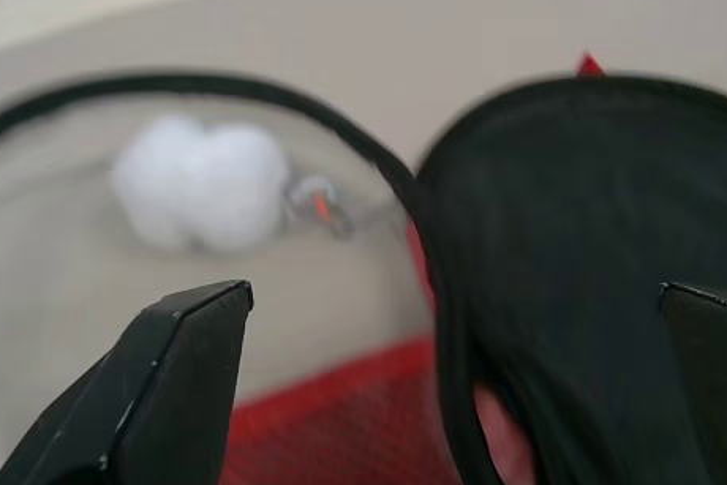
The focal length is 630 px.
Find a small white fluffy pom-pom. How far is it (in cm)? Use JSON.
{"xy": [147, 171], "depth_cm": 21.1}
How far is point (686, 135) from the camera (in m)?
0.263
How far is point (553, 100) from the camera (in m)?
0.284
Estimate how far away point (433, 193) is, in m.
0.243
